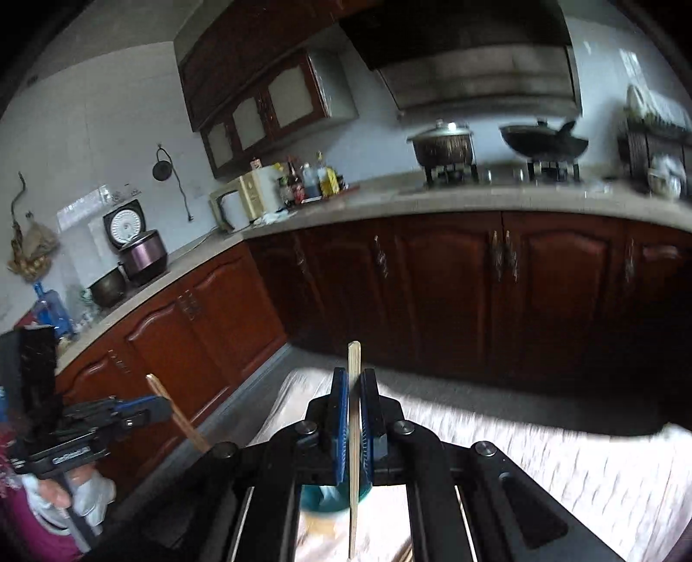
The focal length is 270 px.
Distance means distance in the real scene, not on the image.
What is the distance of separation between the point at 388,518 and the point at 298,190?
1407mm

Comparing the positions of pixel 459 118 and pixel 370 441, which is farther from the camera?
pixel 459 118

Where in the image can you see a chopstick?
(354,437)

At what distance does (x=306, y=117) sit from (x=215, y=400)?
4.946 ft

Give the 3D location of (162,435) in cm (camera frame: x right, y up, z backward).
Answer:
(-95.4, -66.1, -97.9)

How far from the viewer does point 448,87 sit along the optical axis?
0.80 meters

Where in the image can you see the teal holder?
[322,502]

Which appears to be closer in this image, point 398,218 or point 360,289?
point 398,218

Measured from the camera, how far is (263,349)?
148.7 cm

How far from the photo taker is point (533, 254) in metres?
0.63

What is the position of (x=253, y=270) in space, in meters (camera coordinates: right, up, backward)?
(-0.530, 0.190, -1.377)

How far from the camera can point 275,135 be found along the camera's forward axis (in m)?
1.17

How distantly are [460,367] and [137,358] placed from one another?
140.7 cm

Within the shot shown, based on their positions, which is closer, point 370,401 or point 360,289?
point 370,401

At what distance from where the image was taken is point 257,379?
146.2 cm

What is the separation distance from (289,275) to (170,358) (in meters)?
0.72

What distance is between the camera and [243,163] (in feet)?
4.92

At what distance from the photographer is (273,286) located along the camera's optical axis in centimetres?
139.8

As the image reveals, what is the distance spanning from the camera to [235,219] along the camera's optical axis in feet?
4.36
